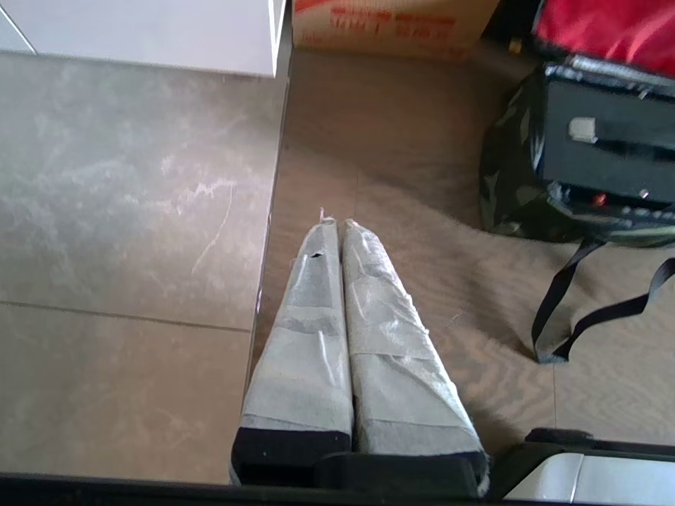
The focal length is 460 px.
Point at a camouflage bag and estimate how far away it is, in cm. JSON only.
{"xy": [562, 194], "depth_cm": 58.3}
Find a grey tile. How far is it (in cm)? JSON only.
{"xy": [79, 201], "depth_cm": 71.9}
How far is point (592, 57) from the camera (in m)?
0.613
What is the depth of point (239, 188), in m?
0.726
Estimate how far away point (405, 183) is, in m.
0.731
